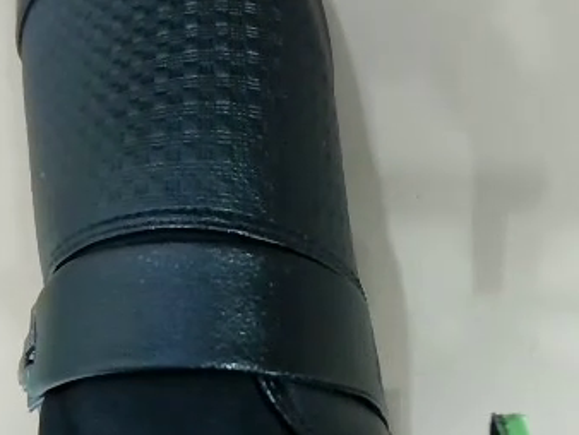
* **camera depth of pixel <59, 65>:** 5.1 inches.
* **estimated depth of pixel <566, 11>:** 5.6 inches.
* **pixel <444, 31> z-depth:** 6.0 inches.
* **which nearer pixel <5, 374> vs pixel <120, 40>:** Pixel <120, 40>.
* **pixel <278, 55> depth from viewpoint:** 4.9 inches.
